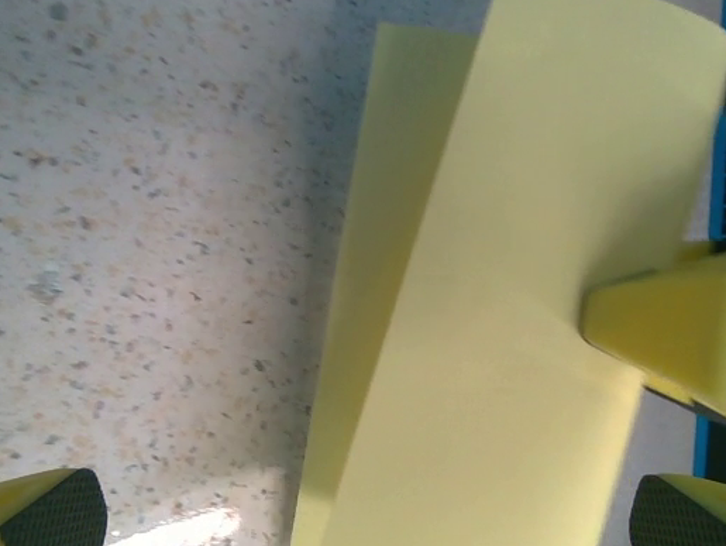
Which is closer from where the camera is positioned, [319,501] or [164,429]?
[164,429]

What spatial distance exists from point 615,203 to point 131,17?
0.146 meters

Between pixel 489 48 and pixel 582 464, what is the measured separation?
0.388 feet

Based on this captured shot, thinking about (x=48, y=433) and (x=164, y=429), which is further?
(x=164, y=429)

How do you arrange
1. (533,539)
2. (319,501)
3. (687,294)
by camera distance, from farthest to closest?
(319,501)
(533,539)
(687,294)

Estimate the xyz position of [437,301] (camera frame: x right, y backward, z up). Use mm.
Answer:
(20, -150, -8)

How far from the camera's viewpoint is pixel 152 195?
0.532 ft

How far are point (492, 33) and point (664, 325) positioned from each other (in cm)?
8.7

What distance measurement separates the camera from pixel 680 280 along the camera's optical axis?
5.20 inches

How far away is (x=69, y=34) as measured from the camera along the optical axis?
145mm

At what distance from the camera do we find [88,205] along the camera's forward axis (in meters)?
0.149

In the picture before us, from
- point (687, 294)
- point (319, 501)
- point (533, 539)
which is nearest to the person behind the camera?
point (687, 294)

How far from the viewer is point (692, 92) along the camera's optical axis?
155 millimetres

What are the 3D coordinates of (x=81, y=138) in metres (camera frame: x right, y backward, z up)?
(-0.076, -0.148, 0.036)

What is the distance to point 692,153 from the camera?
156 millimetres

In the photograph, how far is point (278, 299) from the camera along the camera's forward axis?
0.195 metres

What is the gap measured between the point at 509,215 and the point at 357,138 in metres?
0.090

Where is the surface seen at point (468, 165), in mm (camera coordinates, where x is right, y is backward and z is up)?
(28, -149, 29)

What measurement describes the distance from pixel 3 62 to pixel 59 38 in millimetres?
16

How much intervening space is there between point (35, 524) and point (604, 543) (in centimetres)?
45.6

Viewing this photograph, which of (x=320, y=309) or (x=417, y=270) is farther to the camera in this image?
(x=320, y=309)

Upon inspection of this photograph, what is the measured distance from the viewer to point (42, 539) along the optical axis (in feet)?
0.248

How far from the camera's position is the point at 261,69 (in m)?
0.188
